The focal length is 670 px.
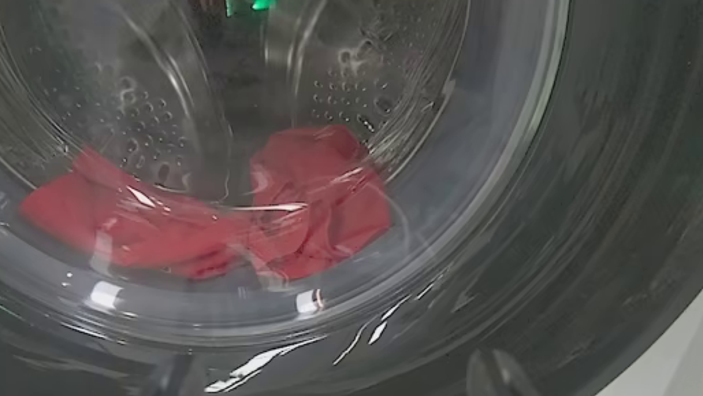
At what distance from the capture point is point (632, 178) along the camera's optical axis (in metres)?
0.305

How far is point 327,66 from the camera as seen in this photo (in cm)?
37.2

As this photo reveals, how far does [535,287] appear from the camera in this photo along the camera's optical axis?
0.327 metres

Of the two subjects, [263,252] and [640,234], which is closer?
[640,234]

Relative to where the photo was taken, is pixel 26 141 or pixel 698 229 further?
pixel 26 141

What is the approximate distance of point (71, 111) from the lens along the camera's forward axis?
374 mm

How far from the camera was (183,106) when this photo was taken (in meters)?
0.380

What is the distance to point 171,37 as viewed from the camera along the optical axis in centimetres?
36.2

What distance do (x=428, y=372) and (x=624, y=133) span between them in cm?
14.8

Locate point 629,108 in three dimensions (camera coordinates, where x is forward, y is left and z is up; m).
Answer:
(0.298, -0.120, 0.037)

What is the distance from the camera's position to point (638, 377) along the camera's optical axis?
1.330 ft

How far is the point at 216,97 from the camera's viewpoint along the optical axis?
378 mm

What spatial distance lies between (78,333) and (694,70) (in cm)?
31.4

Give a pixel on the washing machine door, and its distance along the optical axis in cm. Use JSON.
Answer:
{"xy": [664, 198], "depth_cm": 30.4}

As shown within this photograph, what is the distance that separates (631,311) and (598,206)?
0.056 meters

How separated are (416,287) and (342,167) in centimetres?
8.3

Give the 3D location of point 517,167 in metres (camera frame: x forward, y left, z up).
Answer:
(0.326, -0.080, 0.013)
